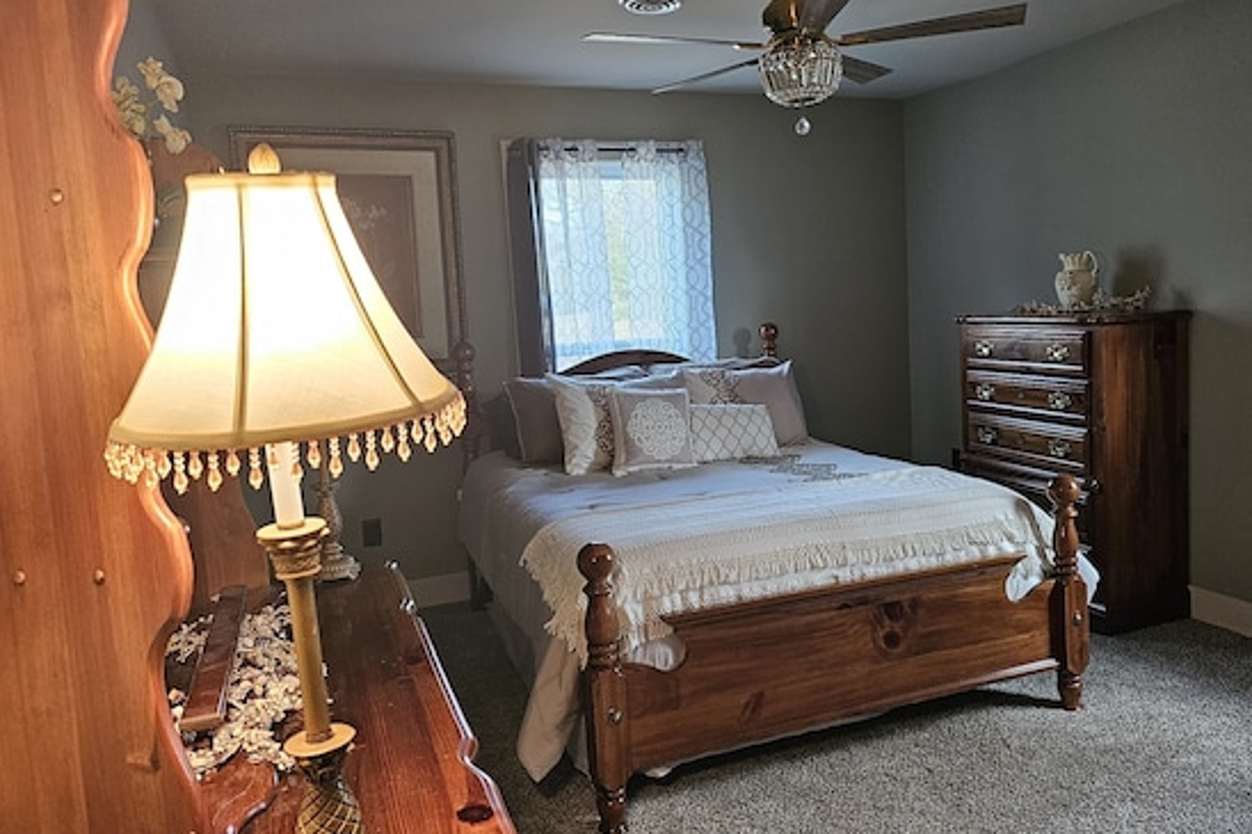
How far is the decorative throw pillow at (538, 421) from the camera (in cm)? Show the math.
Endpoints: (528, 378), (543, 465)
Physical size ≈ 37.1 cm
Size in the image = √((543 - 528)² + (465 - 378)²) = 88 px
Focal length ≈ 970 px
Distance = focal length × physical size / size in the image = 970 × 37.1 / 88 = 408.9 cm
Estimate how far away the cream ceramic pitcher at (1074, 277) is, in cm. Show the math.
Endpoints: (1076, 252), (1076, 309)
Physical size ≈ 23.6 cm
Size in the image = 309 - 252 = 57 px
Distance = focal length × physical size / size in the image = 970 × 23.6 / 57 = 401.6 cm
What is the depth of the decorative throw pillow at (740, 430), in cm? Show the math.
Endpoints: (691, 433), (775, 433)
Physical size ≈ 35.3 cm
Size in the image = 775 - 691 = 84 px
Distance = focal length × physical size / size in the image = 970 × 35.3 / 84 = 407.6 cm
